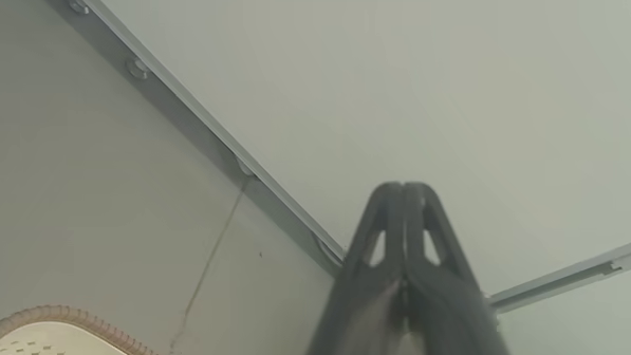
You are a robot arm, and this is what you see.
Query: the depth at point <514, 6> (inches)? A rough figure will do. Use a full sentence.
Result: In camera coordinates, point <514, 6> has a depth of 26 inches.
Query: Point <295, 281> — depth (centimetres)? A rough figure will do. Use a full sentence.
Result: The range from the camera to point <295, 281> is 97 centimetres.
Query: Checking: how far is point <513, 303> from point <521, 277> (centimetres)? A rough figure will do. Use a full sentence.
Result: Between point <513, 303> and point <521, 277>, the distance is 9 centimetres.
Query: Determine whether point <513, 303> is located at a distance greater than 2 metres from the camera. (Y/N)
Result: N
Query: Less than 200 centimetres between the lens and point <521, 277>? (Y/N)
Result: Y
